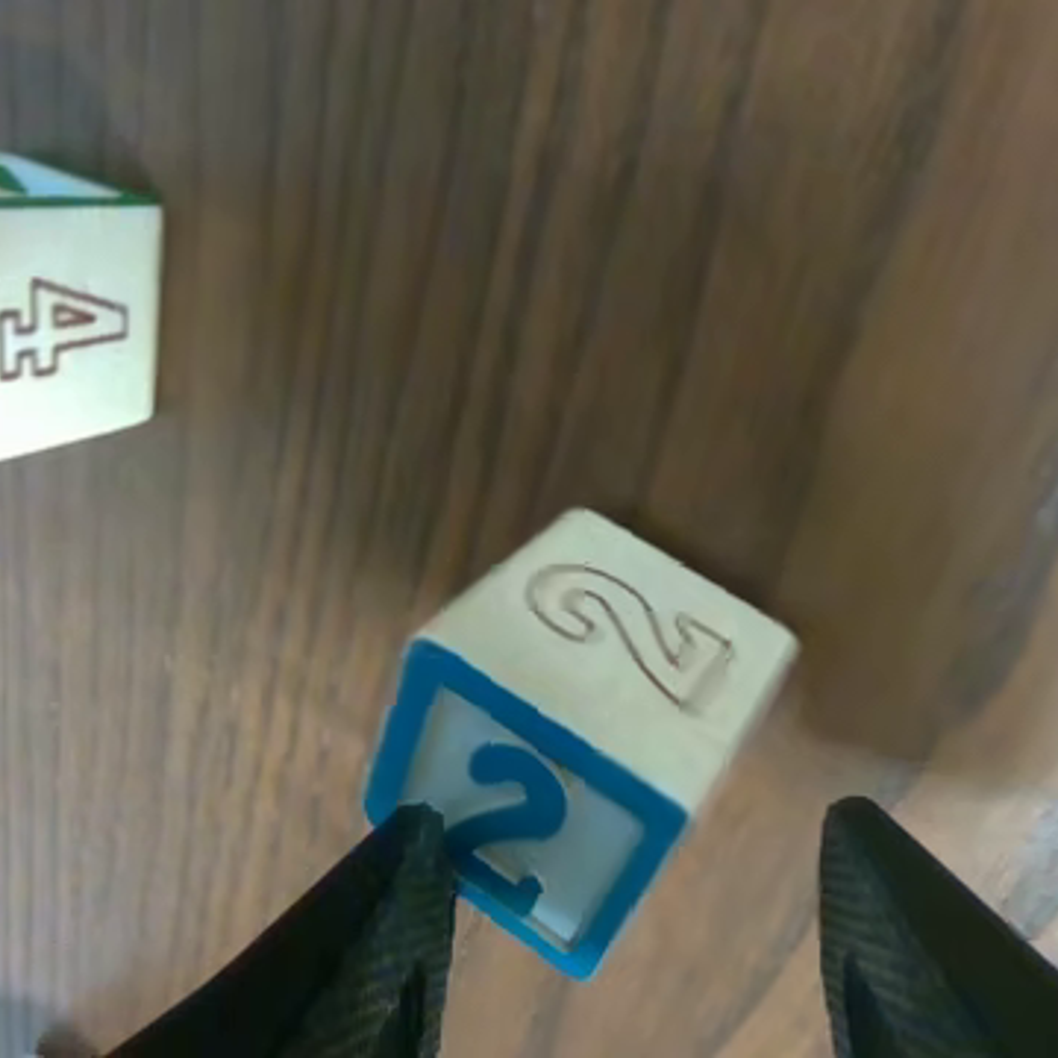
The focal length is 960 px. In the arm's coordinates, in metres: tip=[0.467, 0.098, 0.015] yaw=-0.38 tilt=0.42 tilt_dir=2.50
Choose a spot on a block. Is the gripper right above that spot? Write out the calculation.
Block: pixel (595, 671)
Where the gripper would land: (620, 874)
Gap right in the picture ≈ -0.003 m
Gap up in the picture ≈ 0.021 m
Picture right, in the arm's axes = (cos(yaw), sin(yaw)) = (cos(-0.38), sin(-0.38)) = (0.929, -0.371)
Picture up, in the arm's axes = (-sin(yaw), cos(yaw)) = (0.371, 0.929)
Move = gap right * picture right + gap up * picture up = -0.003 * (0.929, -0.371) + 0.021 * (0.371, 0.929) = (0.005, 0.021) m
Goal = tip + move = (0.467, 0.098) + (0.005, 0.021) = (0.472, 0.119) m
Distance to move = sqrt(0.005^2 + 0.021^2) = 0.022 m
Lined up (within 0.02 m)? 0.022 >= 0.02, so no
